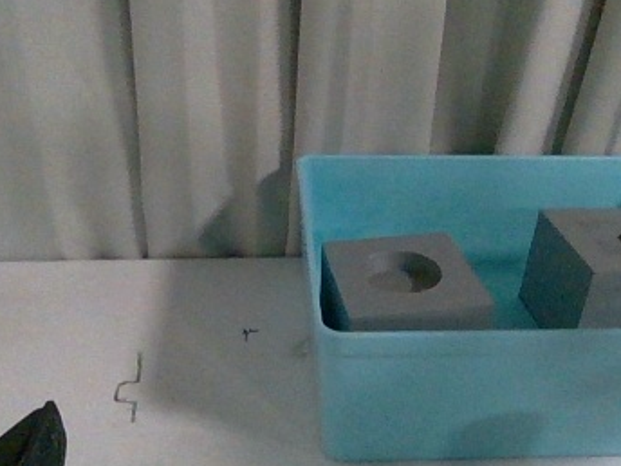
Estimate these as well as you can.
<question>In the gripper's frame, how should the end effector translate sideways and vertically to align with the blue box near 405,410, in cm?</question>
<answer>right: 6.4 / down: 20.7</answer>
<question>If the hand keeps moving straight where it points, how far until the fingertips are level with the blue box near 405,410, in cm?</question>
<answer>23.4</answer>
